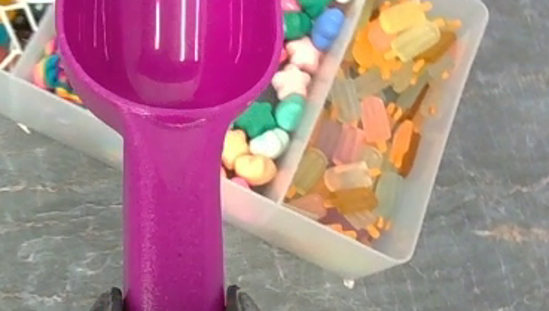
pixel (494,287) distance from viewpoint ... 407 mm.
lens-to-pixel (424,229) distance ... 405 mm.
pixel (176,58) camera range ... 182 mm.
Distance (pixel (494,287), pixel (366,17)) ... 181 mm.
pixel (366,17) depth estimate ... 399 mm.
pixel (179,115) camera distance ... 147 mm.
